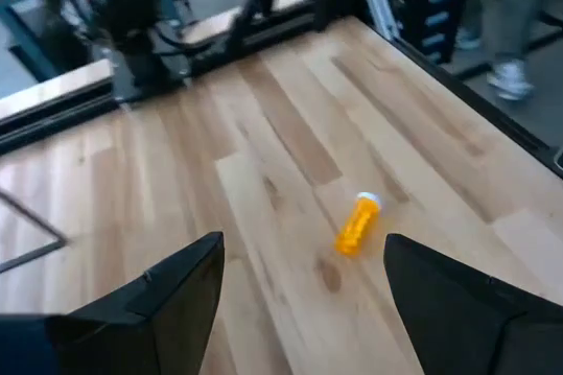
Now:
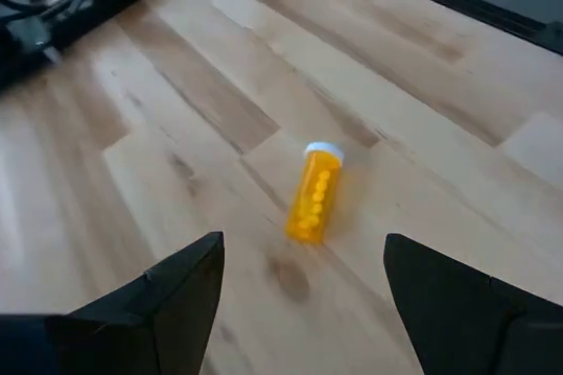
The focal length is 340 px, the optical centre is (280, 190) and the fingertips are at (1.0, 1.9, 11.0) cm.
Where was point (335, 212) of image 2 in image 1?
[370, 241]
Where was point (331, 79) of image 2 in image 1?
[386, 150]
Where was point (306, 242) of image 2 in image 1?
[346, 256]
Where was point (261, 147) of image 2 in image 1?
[327, 185]
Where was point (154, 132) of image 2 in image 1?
[253, 156]
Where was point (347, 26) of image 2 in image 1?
[407, 113]
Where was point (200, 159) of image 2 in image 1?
[283, 183]
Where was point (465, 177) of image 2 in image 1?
[462, 239]
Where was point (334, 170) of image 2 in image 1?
[373, 213]
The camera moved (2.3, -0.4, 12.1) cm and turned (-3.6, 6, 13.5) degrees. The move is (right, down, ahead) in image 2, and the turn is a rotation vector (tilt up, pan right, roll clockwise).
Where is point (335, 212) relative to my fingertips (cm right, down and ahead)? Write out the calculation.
Match in image 1: (370, 241)
Lens distortion: small, but the shift is too small to rely on once the turn is undone
Depth by eye ~ 22.3 cm
Right of the camera = (x - centre x) * depth / focal length = (335 - 280) * 22.3 / 340 = 3.6 cm
Down from the camera = (y - centre y) * depth / focal length = (212 - 190) * 22.3 / 340 = 1.4 cm
From the fingertips = (right, down, depth) - fingertips = (3.6, 1.4, 22.3) - (1.0, 1.9, 11.0) = (2.6, -0.5, 11.3) cm
Would closing now pinch that exact spot? no
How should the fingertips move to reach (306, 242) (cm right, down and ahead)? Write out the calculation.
Match in image 1: (346, 256)
Lens distortion: small, but the shift is too small to rely on once the turn is undone
Depth by eye ~ 21.8 cm
Right of the camera = (x - centre x) * depth / focal length = (306 - 280) * 21.8 / 340 = 1.7 cm
Down from the camera = (y - centre y) * depth / focal length = (242 - 190) * 21.8 / 340 = 3.3 cm
From the fingertips = (right, down, depth) - fingertips = (1.7, 3.3, 21.8) - (1.0, 1.9, 11.0) = (0.7, 1.4, 10.8) cm
Would closing now pinch that exact spot? no
